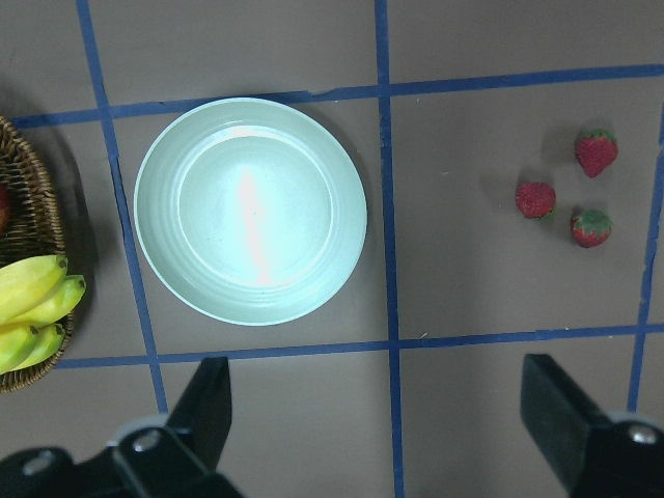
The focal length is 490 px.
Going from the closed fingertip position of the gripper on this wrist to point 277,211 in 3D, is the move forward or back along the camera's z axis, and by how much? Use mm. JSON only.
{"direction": "forward", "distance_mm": 268}

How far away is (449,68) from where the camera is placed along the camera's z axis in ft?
1.310

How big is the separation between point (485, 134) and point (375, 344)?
22.0 cm

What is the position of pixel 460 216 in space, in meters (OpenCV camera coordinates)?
(0.107, -0.028, 0.436)

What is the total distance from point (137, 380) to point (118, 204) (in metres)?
0.180

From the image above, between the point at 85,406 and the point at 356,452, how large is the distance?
0.284 m

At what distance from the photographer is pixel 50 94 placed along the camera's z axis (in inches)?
16.02

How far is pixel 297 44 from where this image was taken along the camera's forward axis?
39.5cm

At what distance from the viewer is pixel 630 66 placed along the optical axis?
1.306 ft

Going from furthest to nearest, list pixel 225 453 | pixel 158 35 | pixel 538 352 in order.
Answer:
1. pixel 225 453
2. pixel 538 352
3. pixel 158 35

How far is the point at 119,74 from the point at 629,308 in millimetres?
505

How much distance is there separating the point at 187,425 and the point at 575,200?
41.3cm

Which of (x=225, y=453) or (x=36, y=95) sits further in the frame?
(x=225, y=453)

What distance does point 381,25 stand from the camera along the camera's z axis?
0.390m

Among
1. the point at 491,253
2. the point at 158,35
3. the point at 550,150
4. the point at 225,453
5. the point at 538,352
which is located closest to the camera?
the point at 158,35

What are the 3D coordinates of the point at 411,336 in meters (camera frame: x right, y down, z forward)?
(0.069, 0.087, 0.471)

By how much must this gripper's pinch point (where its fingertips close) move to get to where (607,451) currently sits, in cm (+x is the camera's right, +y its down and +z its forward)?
(4.1, 0.2, -6.4)

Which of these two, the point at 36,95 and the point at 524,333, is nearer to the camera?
the point at 36,95

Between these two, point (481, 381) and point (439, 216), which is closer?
point (439, 216)

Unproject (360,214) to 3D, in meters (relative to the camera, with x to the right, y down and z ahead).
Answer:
(0.017, -0.028, 0.416)

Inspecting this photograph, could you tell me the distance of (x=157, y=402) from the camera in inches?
19.45

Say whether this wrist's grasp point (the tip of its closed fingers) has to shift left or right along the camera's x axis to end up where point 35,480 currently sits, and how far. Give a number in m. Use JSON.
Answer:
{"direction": "left", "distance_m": 0.066}

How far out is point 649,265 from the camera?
44.9 cm

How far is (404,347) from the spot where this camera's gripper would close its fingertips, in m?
0.324

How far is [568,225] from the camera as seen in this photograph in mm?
438

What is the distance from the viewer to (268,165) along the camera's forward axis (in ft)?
1.361

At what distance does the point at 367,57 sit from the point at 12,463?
1.225 feet
